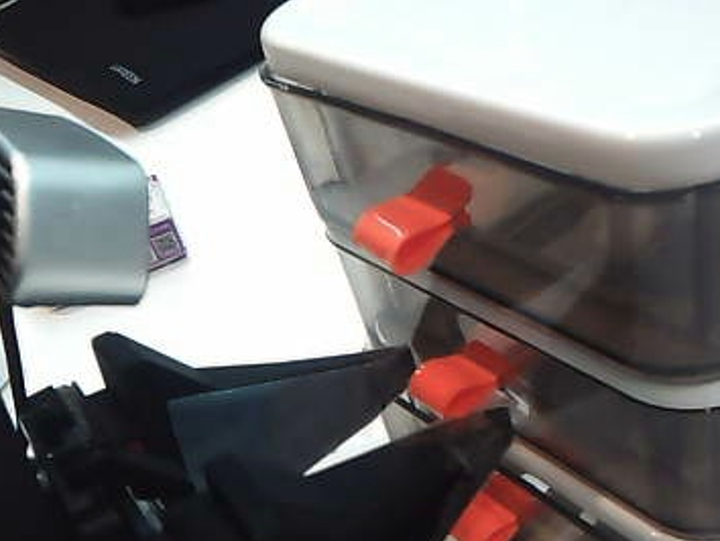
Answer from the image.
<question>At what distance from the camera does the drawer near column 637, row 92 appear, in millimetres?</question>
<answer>159</answer>
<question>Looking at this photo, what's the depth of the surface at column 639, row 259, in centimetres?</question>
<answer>16.5</answer>
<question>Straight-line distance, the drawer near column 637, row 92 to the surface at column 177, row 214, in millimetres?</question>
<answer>381</answer>
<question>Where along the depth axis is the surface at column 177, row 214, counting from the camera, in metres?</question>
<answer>0.511</answer>
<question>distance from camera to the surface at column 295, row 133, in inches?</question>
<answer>9.4</answer>
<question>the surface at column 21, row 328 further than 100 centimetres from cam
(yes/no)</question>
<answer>no</answer>
